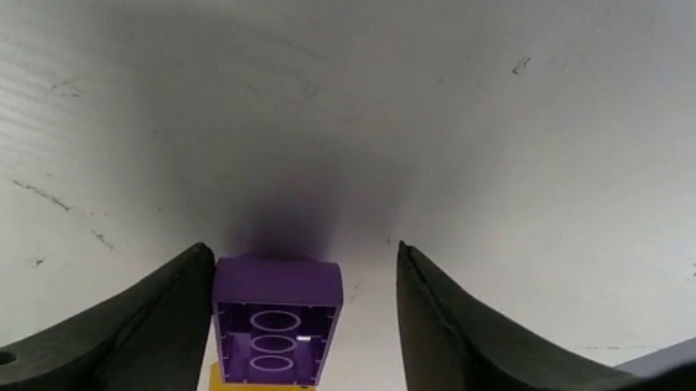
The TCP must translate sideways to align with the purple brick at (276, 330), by 0.8 centimeters to the left.
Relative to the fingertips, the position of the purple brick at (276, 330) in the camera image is lower.
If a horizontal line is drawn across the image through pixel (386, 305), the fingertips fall above it.
